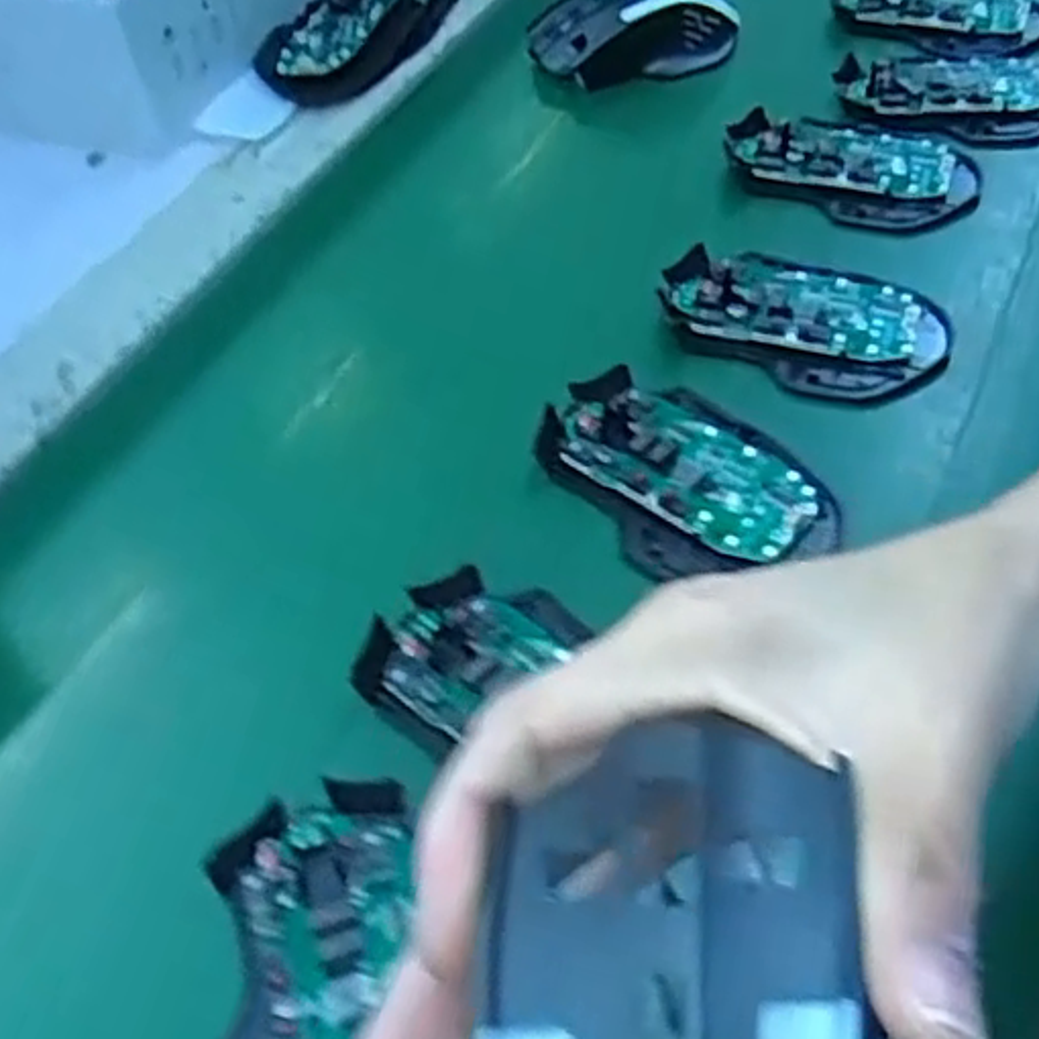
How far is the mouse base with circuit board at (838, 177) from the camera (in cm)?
59.2
